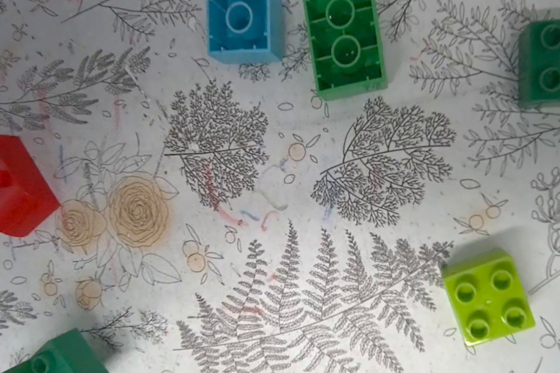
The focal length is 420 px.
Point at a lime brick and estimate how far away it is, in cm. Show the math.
Pixel: (486, 293)
Endpoints: (453, 309), (522, 285)
Size in pixels = sqrt((522 - 453)^2 + (309 - 285)^2) = 73 px
Real size ≈ 3.1 cm
Depth = focal length * real size / size in pixels = 420 * 3.1 / 73 = 17.8 cm
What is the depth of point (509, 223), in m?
0.201
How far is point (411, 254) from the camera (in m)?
0.211
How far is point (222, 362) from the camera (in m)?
0.234
